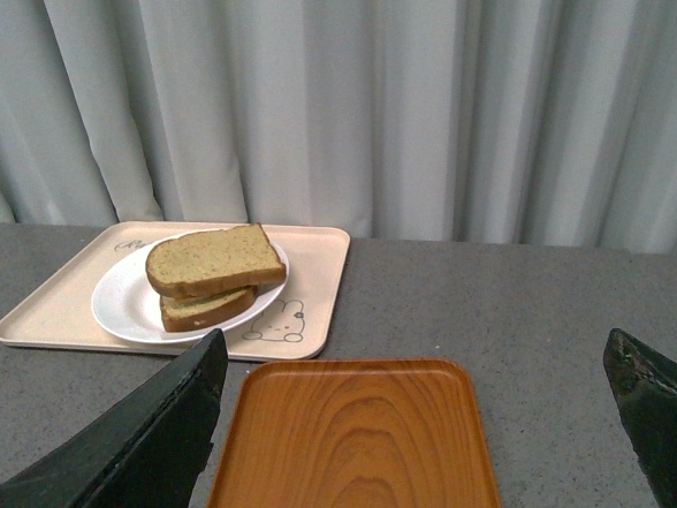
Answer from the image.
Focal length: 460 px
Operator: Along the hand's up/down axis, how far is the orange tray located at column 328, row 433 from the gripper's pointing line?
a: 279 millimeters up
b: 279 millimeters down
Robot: b
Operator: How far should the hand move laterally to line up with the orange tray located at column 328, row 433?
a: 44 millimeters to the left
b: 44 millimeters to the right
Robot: a
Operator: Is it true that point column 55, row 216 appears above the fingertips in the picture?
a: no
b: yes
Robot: b
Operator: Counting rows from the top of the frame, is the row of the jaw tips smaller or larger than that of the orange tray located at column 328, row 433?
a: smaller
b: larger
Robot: a
